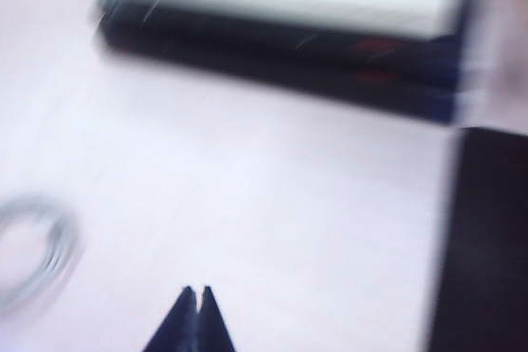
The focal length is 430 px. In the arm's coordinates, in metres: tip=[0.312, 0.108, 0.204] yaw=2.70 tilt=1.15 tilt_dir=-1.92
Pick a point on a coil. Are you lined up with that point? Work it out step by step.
Coil: at (15, 253)
Going straight down, the gripper lands: below the picture
Error right in the picture ≈ -0.186 m
Error up in the picture ≈ 0.068 m
Picture right, in the arm's axes = (cos(yaw), sin(yaw)) = (cos(2.70), sin(2.70)) = (-0.904, 0.427)
Picture up, in the arm's axes = (-sin(yaw), cos(yaw)) = (-0.427, -0.904)
Move = error right × picture right + error up × picture up = -0.186 × (-0.904, 0.427) + 0.068 × (-0.427, -0.904) = (0.139, -0.141) m
Target = tip + move = (0.312, 0.108) + (0.139, -0.141) = (0.451, -0.033) m
Length of the move = √(0.139² + (-0.141)²) = 0.198 m
Lined up (within 0.02 m)? 0.198 ≥ 0.02, so no
